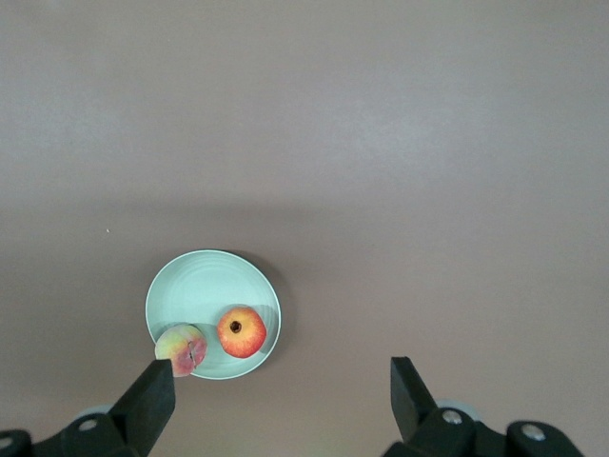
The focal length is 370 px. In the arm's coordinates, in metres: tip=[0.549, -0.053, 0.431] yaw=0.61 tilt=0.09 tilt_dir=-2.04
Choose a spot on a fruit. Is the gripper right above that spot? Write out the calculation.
Fruit: pixel (242, 330)
Where the gripper would land: (319, 223)
Gap right in the picture: about -0.115 m
Gap up in the picture: about -0.150 m
Picture right, in the arm's axes = (cos(yaw), sin(yaw)) = (cos(0.61), sin(0.61)) = (0.820, 0.573)
Picture up, in the arm's axes = (-sin(yaw), cos(yaw)) = (-0.573, 0.820)
Move = gap right * picture right + gap up * picture up = -0.115 * (0.820, 0.573) + (-0.150) * (-0.573, 0.820) = (-0.008, -0.189) m
Goal = tip + move = (0.549, -0.053) + (-0.008, -0.189) = (0.541, -0.242) m
Length of the move = sqrt((-0.008)^2 + (-0.189)^2) = 0.189 m
Lined up (within 0.02 m)? 0.189 >= 0.02, so no
